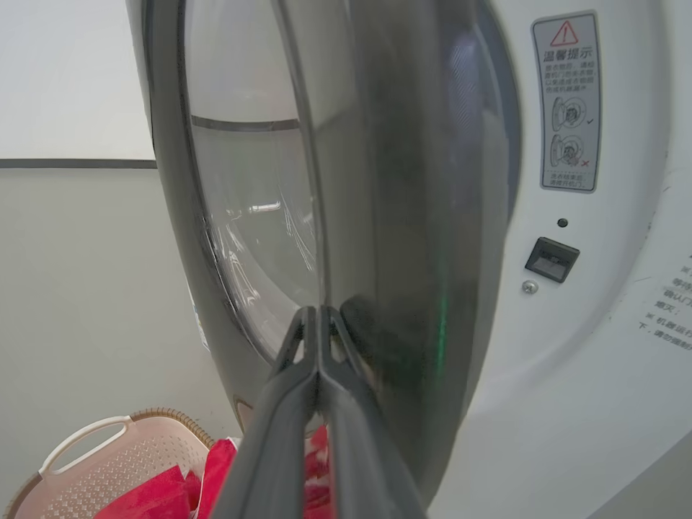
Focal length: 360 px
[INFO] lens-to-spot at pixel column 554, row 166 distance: 18 cm
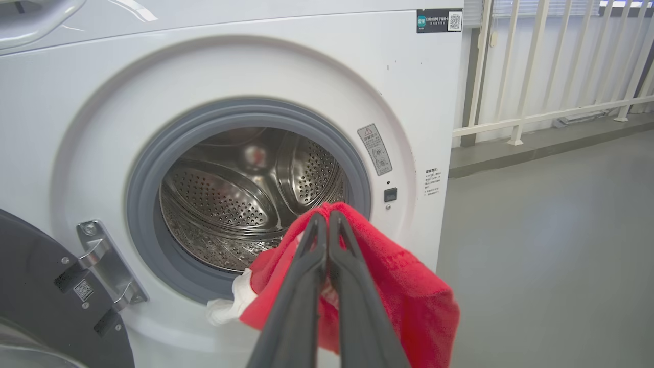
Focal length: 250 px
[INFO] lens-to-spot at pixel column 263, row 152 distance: 60 cm
